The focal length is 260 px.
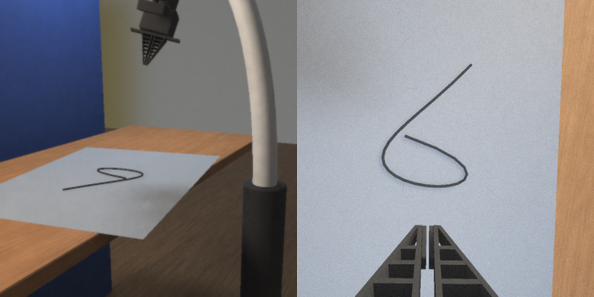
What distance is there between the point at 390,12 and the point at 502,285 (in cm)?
46.1

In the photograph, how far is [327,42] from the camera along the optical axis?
13.91 inches

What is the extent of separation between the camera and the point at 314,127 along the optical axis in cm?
34.4

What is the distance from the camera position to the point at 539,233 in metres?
0.45

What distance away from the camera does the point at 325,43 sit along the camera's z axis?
1.157ft

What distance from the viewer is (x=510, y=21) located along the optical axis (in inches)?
17.67

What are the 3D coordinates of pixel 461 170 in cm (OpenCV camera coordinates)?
(2.5, 3.5, 41.0)

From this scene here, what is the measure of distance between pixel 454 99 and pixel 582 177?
0.28m

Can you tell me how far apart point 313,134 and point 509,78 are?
12.59 inches

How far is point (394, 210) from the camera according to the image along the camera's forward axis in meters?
0.37

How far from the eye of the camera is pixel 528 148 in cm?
45.0

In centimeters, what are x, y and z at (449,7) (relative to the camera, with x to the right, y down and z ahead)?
(0.6, -22.4, 41.4)

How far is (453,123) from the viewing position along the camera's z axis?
0.41m

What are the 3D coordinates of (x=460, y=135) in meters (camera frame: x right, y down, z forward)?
(0.023, -0.021, 0.412)

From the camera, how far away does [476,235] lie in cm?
41.3
